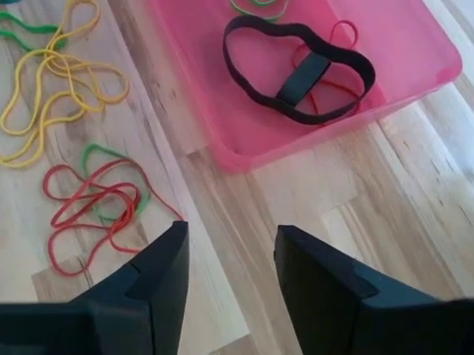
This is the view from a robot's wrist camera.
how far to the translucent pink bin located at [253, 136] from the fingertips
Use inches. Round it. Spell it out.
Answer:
Seven inches
